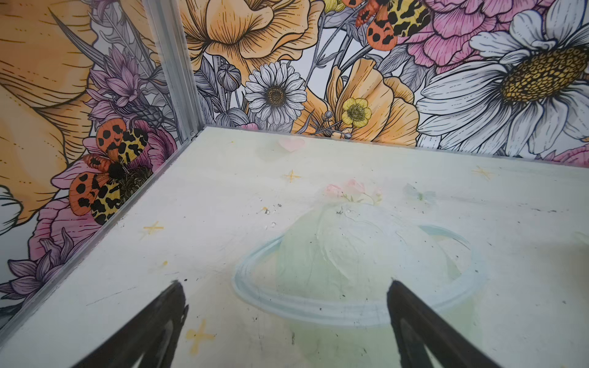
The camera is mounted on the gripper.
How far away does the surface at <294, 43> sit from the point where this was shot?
0.370 meters

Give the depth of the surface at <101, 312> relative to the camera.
0.183 meters

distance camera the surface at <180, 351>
0.165 meters

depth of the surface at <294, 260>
0.226 meters

